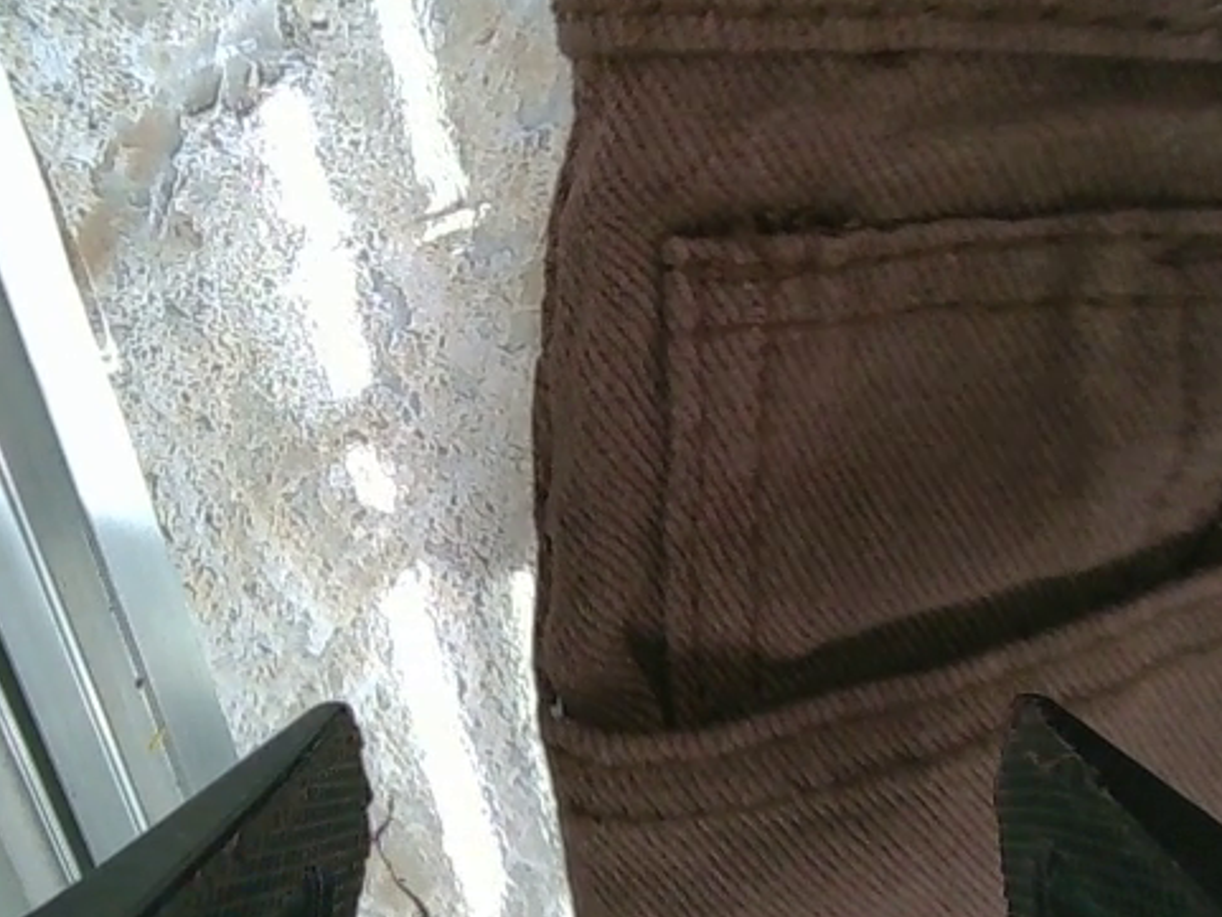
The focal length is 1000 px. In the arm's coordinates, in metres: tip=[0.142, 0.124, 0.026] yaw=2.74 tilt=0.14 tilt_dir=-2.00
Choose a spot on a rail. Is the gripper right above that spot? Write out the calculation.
Rail: pixel (8, 455)
Going straight down, the gripper lands at: (680, 659)
Error right in the picture ~ -0.077 m
Error up in the picture ~ 0.022 m
Picture right, in the arm's axes = (cos(yaw), sin(yaw)) = (cos(2.74), sin(2.74)) = (-0.920, 0.391)
Picture up, in the arm's axes = (-sin(yaw), cos(yaw)) = (-0.391, -0.920)
Move = error right * picture right + error up * picture up = -0.077 * (-0.920, 0.391) + 0.022 * (-0.391, -0.920) = (0.062, -0.050) m
Target = tip + move = (0.142, 0.124) + (0.062, -0.050) = (0.204, 0.074) m
Distance to move = sqrt(0.062**2 + (-0.050)**2) = 0.080 m
Lined up (within 0.02 m)? 0.080 >= 0.02, so no
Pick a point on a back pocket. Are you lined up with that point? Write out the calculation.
Back pocket: pixel (974, 430)
Going straight down, the gripper lands at: (680, 659)
Error right in the picture ~ 0.032 m
Error up in the picture ~ 0.024 m
Picture right, in the arm's axes = (cos(yaw), sin(yaw)) = (cos(2.74), sin(2.74)) = (-0.920, 0.391)
Picture up, in the arm's axes = (-sin(yaw), cos(yaw)) = (-0.391, -0.920)
Move = error right * picture right + error up * picture up = 0.032 * (-0.920, 0.391) + 0.024 * (-0.391, -0.920) = (-0.039, -0.010) m
Target = tip + move = (0.142, 0.124) + (-0.039, -0.010) = (0.103, 0.114) m
Distance to move = sqrt((-0.039)**2 + (-0.010)**2) = 0.040 m
Lined up (within 0.02 m)? 0.040 >= 0.02, so no
